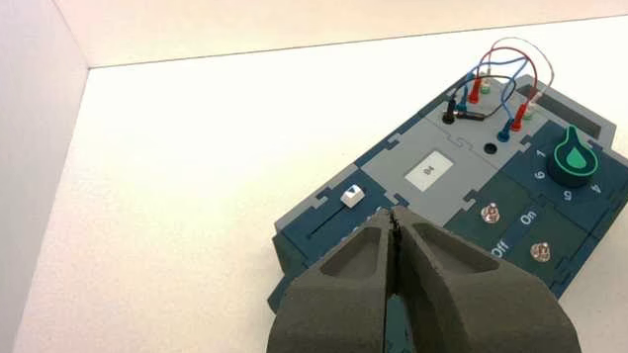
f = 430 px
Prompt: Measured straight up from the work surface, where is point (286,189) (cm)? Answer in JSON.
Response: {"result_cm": 0.0}

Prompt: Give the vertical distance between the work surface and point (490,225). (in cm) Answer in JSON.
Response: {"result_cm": 8.8}

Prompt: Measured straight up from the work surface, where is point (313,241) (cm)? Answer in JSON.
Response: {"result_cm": 8.9}

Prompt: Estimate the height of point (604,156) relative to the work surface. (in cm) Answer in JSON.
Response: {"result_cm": 8.8}

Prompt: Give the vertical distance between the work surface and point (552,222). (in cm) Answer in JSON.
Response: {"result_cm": 8.8}

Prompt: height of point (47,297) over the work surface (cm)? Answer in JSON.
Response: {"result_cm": 0.0}

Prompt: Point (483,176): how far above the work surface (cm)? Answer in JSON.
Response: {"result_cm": 8.8}

